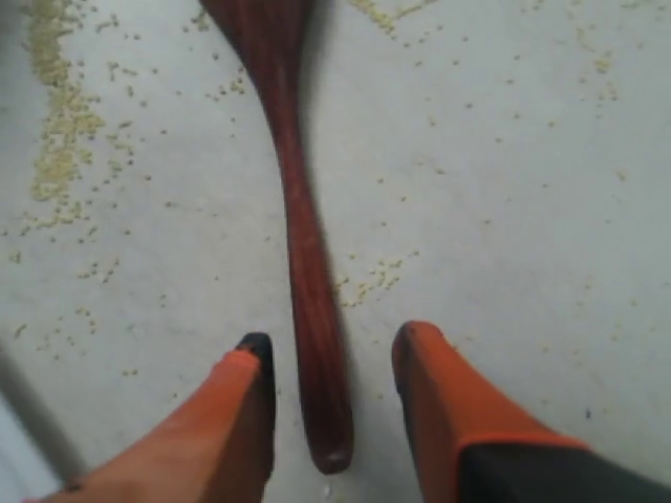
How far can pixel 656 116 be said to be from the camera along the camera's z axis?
0.160m

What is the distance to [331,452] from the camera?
15.2cm

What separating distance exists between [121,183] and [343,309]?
0.247 ft

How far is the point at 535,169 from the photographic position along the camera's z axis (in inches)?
6.26

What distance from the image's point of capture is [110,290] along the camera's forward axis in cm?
15.2

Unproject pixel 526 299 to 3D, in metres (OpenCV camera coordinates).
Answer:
(0.060, 0.022, 0.161)

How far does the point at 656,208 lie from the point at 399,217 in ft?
0.264

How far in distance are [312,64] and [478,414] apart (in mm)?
111

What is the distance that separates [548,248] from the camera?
16.0 cm

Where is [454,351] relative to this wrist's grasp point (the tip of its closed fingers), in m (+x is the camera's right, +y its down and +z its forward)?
(0.022, -0.010, -0.017)

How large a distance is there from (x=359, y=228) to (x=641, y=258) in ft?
0.291

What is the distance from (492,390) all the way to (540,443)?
0.055 ft

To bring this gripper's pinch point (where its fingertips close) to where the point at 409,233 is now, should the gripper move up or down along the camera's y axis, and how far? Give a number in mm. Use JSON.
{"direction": "up", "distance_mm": 33}

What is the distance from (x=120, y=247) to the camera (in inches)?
5.97

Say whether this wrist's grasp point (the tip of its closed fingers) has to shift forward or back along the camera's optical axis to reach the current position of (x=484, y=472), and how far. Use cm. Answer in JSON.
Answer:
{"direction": "back", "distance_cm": 5.5}

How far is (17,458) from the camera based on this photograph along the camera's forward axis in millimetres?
150

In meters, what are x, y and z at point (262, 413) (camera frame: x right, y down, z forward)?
(-0.014, 0.037, 0.104)

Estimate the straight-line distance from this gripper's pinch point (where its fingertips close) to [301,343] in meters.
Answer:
0.033

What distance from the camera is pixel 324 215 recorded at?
0.510 feet

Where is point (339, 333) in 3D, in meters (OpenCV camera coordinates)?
(0.002, 0.031, 0.155)

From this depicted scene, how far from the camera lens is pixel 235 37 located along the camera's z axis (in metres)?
0.151

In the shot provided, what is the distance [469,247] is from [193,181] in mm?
85
